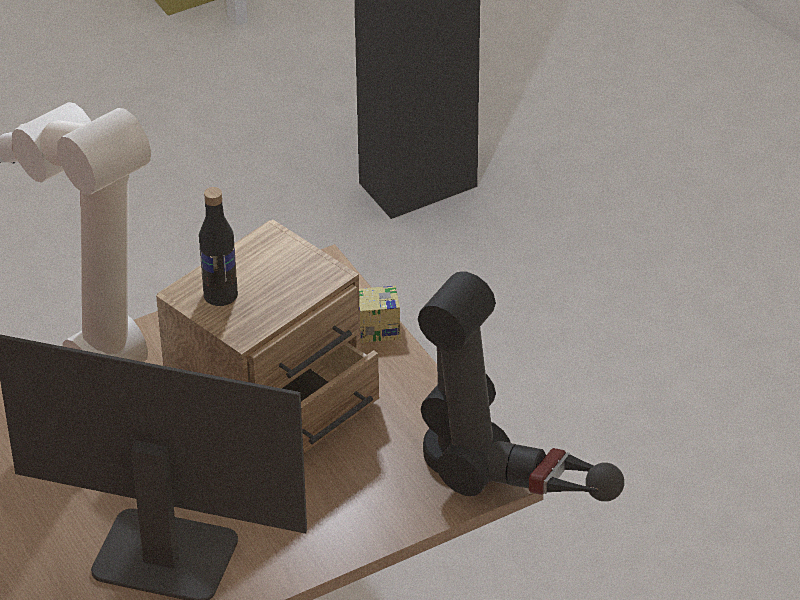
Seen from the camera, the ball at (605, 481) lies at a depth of 4.22 m.
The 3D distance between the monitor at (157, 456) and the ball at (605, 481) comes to 0.77 m.
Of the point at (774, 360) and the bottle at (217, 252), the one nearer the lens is the bottle at (217, 252).
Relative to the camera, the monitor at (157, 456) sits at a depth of 4.03 m.
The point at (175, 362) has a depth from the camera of 4.42 m.
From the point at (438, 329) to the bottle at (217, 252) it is 0.40 m.
